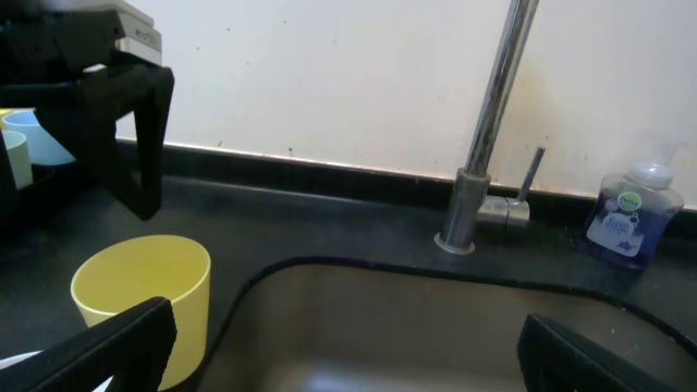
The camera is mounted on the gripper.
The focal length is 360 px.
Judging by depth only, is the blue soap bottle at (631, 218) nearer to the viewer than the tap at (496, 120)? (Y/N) N
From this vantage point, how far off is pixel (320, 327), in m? approximately 0.393 m
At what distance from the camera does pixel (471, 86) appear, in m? approximately 0.458 m
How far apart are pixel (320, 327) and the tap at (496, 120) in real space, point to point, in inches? approximately 11.3 in
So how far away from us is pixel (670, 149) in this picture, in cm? approximately 48.6 cm
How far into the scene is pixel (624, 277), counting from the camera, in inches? approximately 16.5 in
